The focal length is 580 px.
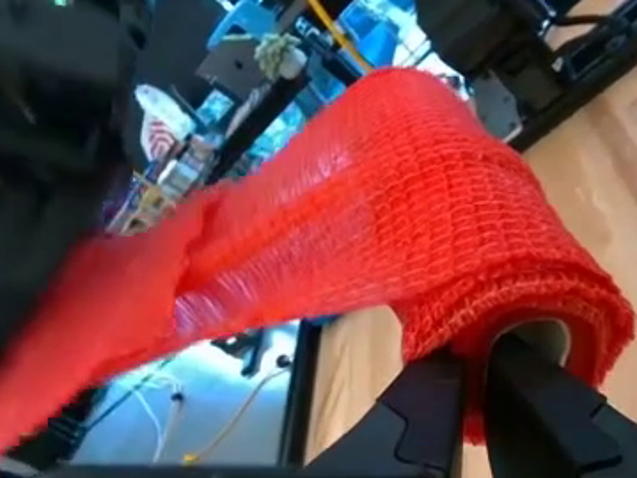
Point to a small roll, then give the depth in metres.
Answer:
[519, 272], 0.090 metres

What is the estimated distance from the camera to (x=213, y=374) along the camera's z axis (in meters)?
3.58

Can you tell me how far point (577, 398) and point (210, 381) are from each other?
3.67 meters

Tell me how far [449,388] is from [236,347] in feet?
11.62

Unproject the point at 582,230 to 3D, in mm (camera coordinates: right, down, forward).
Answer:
(210, -7, 430)

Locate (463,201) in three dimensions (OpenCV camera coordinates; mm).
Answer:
(28, -7, 106)

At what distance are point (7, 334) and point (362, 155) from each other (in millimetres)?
127

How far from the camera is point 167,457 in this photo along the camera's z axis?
134.78 inches

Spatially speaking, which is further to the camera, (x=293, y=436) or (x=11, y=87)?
(x=293, y=436)

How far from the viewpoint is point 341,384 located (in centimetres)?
59.8

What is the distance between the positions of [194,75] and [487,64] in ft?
11.27

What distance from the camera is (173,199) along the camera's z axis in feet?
8.29

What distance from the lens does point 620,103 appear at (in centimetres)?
48.2

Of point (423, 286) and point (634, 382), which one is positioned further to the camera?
point (634, 382)

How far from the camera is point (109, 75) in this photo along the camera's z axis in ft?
0.54

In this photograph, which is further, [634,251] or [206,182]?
[206,182]

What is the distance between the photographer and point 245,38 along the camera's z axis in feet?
8.27

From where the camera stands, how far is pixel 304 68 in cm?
206.9
